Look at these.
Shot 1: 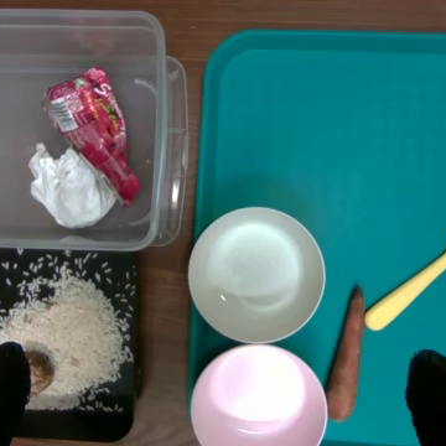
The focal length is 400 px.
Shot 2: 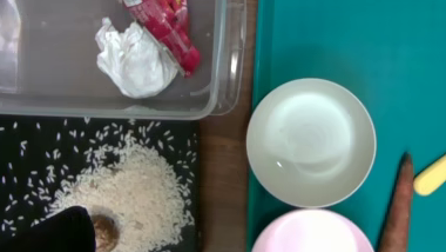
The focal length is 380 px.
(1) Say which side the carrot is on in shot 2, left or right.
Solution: right
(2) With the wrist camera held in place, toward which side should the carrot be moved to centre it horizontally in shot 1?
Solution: left
